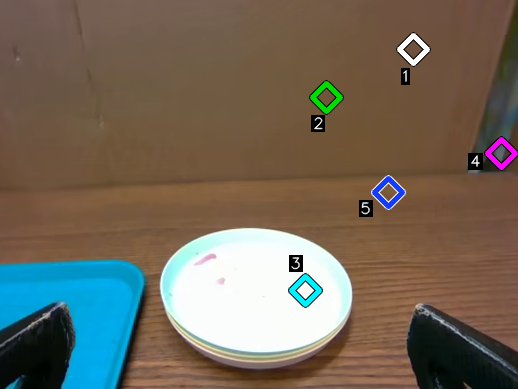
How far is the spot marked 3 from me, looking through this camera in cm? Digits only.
35.7

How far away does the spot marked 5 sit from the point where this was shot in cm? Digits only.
59.2

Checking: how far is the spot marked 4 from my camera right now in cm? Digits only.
66.5

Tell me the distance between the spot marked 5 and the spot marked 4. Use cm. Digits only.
25.4

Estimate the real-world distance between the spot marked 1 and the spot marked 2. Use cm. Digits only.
14.9

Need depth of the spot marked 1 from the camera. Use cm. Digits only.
55.6

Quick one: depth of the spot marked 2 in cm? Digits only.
58.1

